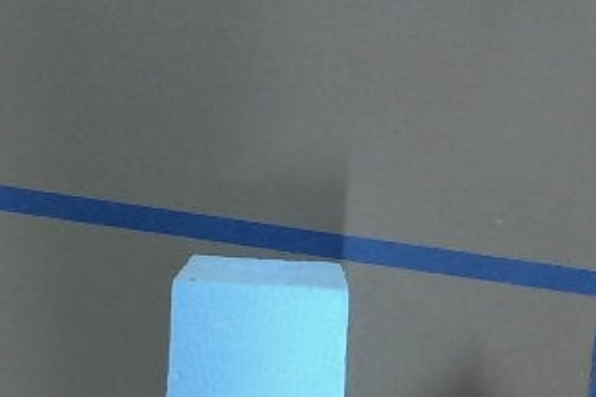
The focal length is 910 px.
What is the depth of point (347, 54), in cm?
35.4
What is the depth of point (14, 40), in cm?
35.7
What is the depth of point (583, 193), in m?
0.355
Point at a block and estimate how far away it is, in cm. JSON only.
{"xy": [256, 374], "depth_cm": 25.7}
